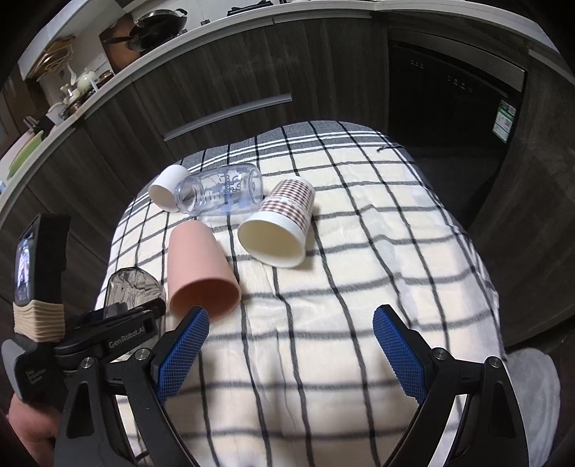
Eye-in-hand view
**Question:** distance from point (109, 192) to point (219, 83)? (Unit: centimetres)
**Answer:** 78.1

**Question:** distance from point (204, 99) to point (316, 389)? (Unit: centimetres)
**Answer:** 97.3

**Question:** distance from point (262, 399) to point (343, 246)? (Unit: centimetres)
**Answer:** 18.7

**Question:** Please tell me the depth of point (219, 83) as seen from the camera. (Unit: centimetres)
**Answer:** 65.3

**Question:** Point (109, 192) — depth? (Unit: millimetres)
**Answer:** 843

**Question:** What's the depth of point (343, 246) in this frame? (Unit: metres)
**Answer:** 0.251

